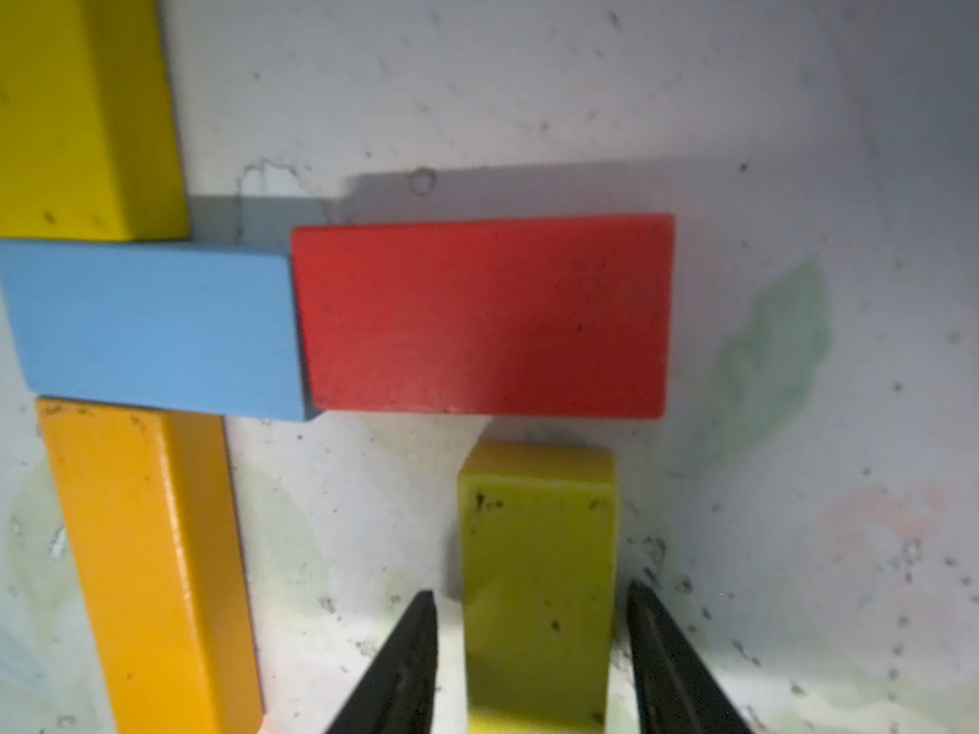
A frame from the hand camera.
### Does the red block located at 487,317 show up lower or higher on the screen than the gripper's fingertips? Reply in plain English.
In the photo, the red block located at 487,317 appears higher than the gripper's fingertips.

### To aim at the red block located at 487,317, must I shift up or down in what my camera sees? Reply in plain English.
Pointing the TCP at the red block located at 487,317 means moving it in the image up.

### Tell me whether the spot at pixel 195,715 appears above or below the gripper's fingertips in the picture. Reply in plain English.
The spot at pixel 195,715 appears below the gripper's fingertips in the picture.

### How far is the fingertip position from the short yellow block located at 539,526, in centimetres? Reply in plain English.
From the end effector fingertips to the short yellow block located at 539,526 it is 2.6 cm.

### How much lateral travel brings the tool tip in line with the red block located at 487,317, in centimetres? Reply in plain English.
The lateral shift required before the jaws line up with the red block located at 487,317 is 0.6 cm to the left.

